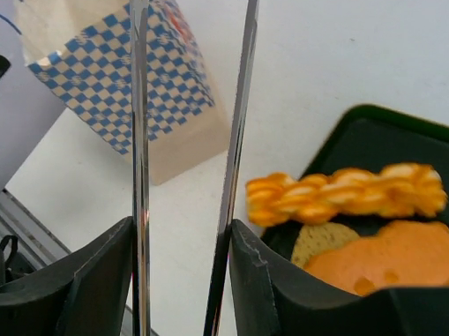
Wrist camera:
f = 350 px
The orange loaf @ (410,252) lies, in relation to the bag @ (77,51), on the right side of it in the image.
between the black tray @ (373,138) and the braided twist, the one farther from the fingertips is the black tray.
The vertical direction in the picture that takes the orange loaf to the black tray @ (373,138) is up.
